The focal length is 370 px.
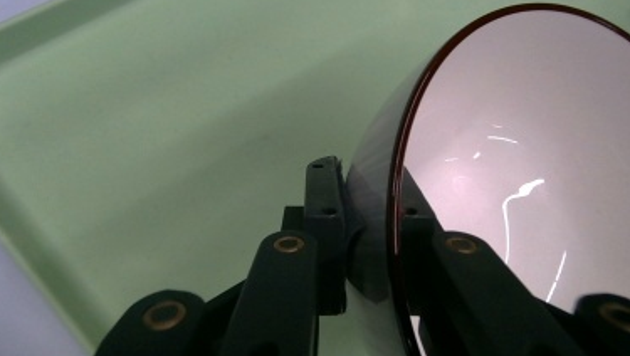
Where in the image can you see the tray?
[131,120]

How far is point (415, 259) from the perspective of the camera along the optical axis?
80 mm

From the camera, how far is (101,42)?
17.1 cm

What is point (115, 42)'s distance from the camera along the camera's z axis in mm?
174

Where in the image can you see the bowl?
[540, 160]

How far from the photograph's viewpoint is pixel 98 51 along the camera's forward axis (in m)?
0.17

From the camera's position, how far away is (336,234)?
0.273ft

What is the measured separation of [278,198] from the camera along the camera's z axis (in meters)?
0.20
